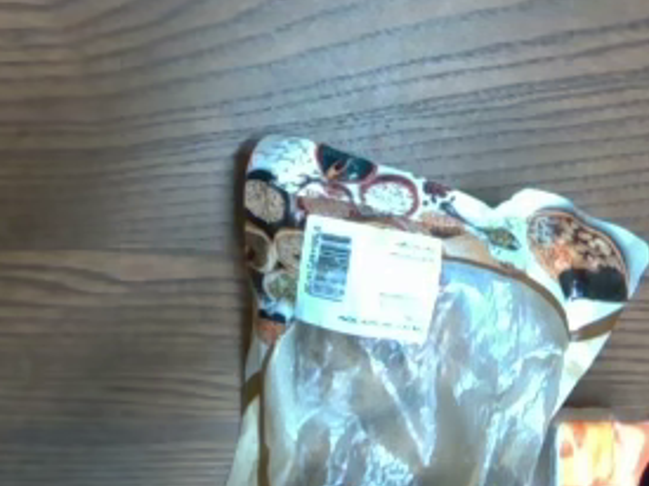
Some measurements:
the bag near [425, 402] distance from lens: 28.4 cm
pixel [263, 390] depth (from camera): 30.0 cm
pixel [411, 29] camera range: 31.4 cm
